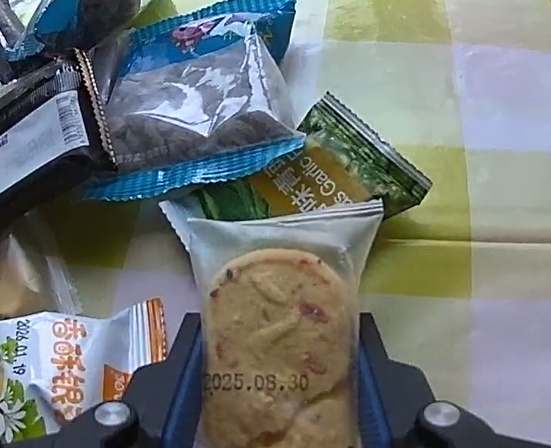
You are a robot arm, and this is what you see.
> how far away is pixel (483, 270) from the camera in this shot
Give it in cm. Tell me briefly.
13 cm or so.
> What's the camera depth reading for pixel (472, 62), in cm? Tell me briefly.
That's 17 cm.
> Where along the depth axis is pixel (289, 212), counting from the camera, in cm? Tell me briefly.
14 cm from the camera.
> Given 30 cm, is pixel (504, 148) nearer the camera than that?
yes
